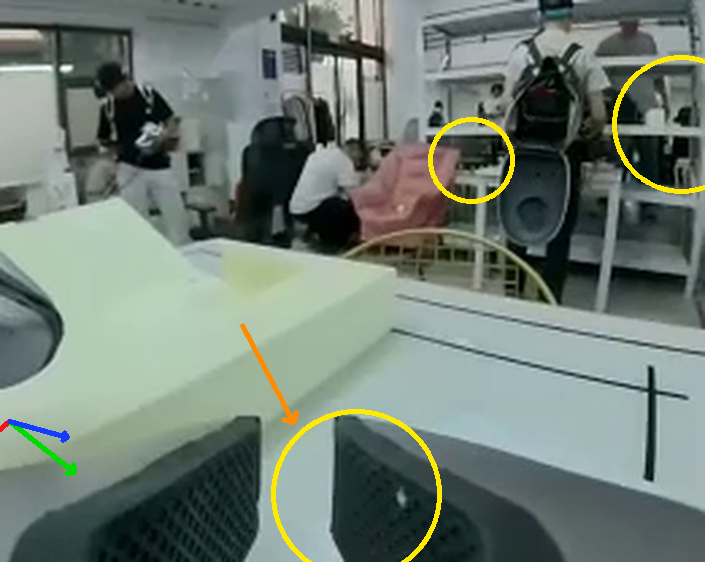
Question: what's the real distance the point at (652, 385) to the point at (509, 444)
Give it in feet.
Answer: 0.4 feet

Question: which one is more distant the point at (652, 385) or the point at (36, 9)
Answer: the point at (36, 9)

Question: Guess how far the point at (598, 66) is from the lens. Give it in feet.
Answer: 5.3 feet

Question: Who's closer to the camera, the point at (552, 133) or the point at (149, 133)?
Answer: the point at (552, 133)

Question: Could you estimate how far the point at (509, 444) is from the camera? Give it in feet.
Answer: 0.8 feet

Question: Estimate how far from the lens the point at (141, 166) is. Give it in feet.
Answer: 7.6 feet

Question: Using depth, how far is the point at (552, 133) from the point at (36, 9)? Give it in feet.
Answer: 15.9 feet

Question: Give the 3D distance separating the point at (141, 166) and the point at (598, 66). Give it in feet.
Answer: 8.6 feet

